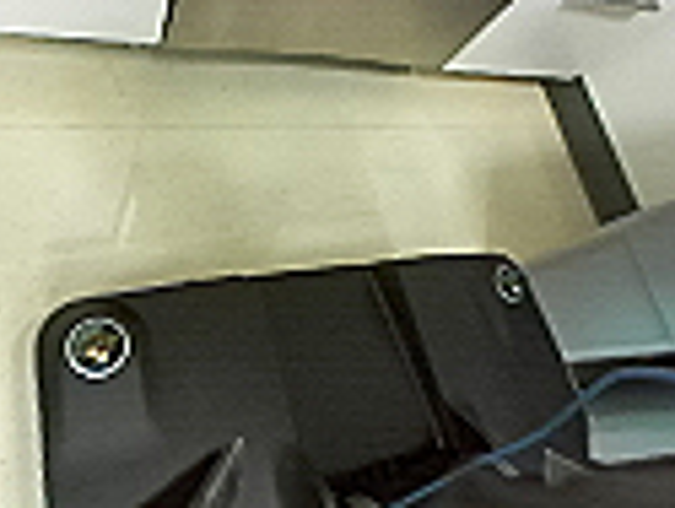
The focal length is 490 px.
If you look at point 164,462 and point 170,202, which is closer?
point 164,462

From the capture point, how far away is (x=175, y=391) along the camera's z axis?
1.511 feet

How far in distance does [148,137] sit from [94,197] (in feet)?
0.480

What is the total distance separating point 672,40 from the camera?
1.149 meters

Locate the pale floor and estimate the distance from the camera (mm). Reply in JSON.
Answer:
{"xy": [197, 164], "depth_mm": 867}

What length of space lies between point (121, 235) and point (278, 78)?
47.1cm

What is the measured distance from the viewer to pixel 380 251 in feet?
3.294

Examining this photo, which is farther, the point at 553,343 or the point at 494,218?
the point at 494,218

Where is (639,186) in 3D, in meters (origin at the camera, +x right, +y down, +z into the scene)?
(0.754, -0.169, 1.266)

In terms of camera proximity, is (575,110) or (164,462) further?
(575,110)

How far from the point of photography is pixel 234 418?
1.552ft

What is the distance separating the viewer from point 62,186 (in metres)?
0.745

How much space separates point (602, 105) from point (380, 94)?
1.978 ft

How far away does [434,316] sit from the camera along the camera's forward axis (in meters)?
0.629

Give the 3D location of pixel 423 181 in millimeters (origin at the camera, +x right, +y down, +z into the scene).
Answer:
(195, -166, 1126)

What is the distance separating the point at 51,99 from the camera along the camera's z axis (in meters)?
0.778

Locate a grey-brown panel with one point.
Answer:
(332, 24)

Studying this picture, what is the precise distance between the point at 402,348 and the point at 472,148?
2.522 feet

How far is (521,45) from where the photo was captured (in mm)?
1131
